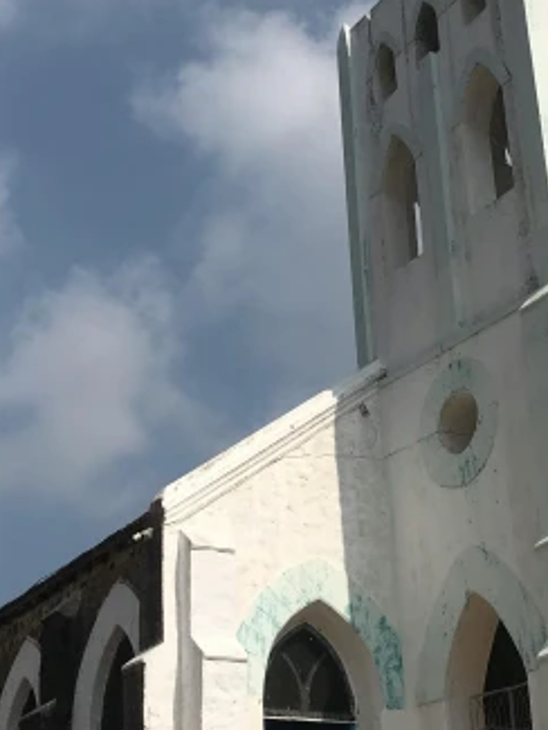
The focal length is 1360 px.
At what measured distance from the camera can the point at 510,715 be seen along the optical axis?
14442 mm

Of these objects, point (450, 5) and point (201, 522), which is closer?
point (201, 522)

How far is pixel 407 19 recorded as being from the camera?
715 inches

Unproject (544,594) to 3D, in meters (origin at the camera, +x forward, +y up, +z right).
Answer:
(12.90, -2.17, 2.57)

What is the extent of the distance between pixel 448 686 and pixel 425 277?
488 cm

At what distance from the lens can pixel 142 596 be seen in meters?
14.5

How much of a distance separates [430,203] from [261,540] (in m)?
4.82

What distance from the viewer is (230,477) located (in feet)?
48.5

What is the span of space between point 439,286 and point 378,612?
389 centimetres

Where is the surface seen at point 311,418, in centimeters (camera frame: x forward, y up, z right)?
(1566, -62, 43)

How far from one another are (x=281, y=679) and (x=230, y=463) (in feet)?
7.78

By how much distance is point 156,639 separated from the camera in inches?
548

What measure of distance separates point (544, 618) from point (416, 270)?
5.17 meters

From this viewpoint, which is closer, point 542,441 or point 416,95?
point 542,441

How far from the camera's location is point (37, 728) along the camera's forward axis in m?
15.7

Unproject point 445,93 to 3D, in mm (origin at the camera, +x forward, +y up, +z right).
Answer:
(17076, 3448, 2180)

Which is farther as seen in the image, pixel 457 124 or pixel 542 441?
pixel 457 124

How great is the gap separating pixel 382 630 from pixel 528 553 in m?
2.29

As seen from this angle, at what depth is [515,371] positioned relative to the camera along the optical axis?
14.4 meters

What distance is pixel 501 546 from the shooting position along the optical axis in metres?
14.0

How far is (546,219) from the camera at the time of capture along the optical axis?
14485mm
